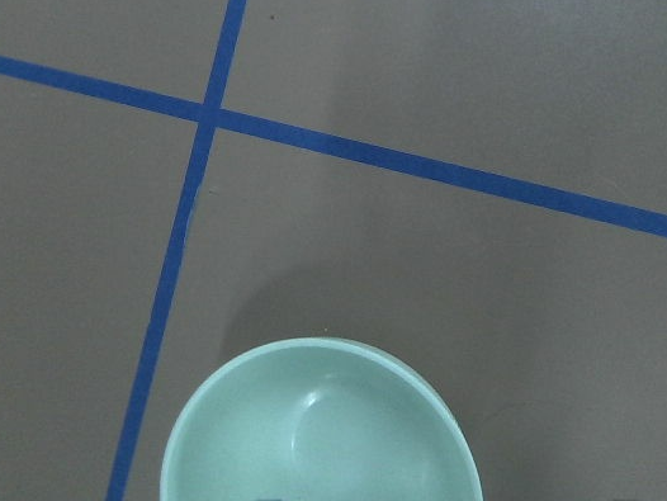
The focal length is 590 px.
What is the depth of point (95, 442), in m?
0.309
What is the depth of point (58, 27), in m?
0.312
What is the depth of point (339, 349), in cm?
23.9
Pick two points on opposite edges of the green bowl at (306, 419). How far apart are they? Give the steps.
Physical size ≈ 11.5 cm
Opposite edges: (178, 419), (454, 419)
Apparent size = 454 - 178 = 276 px
